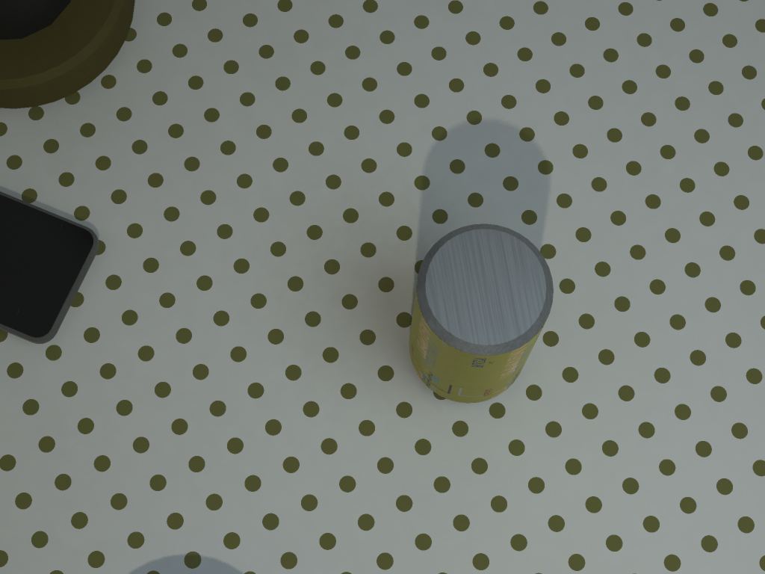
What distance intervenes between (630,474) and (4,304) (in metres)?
0.360

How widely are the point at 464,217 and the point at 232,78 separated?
16.2cm

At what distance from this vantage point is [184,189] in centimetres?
79.7

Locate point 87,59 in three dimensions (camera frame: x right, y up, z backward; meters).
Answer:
(-0.170, 0.131, -0.787)

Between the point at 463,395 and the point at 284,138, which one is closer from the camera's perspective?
the point at 463,395

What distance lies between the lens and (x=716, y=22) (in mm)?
831

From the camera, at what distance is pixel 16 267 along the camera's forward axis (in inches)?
30.45

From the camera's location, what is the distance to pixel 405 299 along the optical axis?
0.780 meters

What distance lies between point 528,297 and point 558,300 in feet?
0.428

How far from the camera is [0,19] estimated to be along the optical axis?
2.496 feet

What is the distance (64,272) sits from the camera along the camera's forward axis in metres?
0.773

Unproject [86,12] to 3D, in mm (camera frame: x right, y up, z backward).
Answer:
(-171, 158, -789)

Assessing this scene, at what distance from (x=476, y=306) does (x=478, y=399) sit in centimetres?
11.2

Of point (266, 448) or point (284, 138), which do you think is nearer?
point (266, 448)

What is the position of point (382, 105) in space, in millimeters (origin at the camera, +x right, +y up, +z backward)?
(0, 108, -813)

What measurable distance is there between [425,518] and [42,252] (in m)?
0.262

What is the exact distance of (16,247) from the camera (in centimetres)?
77.7

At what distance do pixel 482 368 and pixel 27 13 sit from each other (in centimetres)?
32.6

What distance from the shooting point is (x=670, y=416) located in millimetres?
763

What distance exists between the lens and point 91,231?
78.1 centimetres
